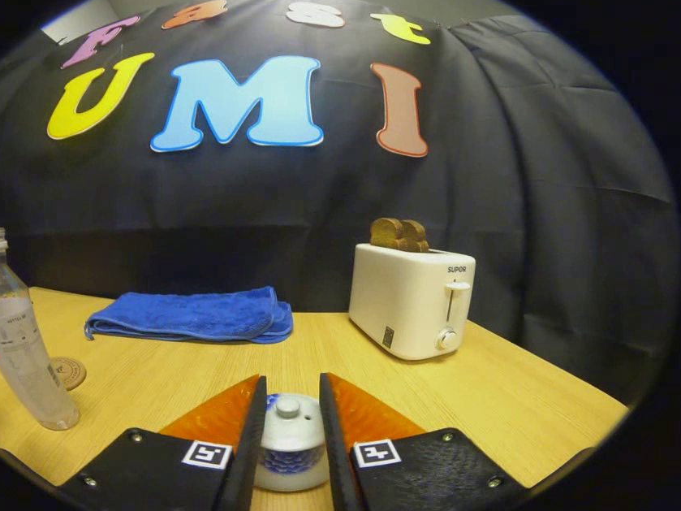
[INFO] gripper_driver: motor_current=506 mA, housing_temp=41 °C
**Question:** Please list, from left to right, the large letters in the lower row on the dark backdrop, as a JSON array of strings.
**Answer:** ["U", "M", "I"]

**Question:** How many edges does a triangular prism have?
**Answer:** Nine edges.

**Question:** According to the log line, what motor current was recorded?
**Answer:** The recorded motor current was 506 mA.

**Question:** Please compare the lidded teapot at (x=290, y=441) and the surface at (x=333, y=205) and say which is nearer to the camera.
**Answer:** The lidded teapot at (x=290, y=441)

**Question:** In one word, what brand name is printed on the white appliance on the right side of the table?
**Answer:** SUPOR

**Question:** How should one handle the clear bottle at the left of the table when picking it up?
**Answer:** Grip its body gently and keep it upright.

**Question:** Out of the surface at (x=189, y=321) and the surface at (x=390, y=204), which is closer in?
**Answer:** The surface at (x=189, y=321)

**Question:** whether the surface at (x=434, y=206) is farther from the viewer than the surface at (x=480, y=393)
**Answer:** Yes

